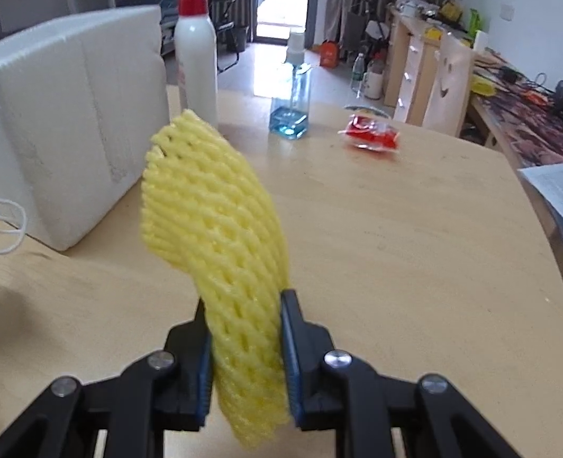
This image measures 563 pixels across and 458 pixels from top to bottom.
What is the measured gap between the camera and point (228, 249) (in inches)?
3.85

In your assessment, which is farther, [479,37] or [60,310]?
[479,37]

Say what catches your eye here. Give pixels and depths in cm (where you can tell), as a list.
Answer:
- yellow foam net sleeve [215,215]
- blue spray bottle [292,102]: 34.7 cm
- white pump bottle [198,57]: 25.3 cm
- foam block [56,118]: 17.0 cm
- red packet [370,130]: 35.4 cm

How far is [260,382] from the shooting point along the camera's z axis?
0.089 metres

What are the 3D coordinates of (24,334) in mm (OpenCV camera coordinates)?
(-180, 79, 168)

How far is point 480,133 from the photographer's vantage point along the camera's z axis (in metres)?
0.731

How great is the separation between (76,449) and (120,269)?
191mm

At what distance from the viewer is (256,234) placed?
0.338 ft

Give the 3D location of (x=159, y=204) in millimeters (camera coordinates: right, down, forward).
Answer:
(-44, -9, 111)

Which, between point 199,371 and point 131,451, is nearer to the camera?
point 131,451

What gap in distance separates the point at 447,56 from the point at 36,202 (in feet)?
3.222

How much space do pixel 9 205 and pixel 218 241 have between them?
0.237 meters

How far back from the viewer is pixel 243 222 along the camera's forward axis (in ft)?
0.338

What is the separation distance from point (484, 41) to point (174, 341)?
1.791m

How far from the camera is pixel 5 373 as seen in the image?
0.144 metres

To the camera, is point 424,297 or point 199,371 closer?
point 199,371

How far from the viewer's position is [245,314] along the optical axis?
0.092 m

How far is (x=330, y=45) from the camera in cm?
271.4
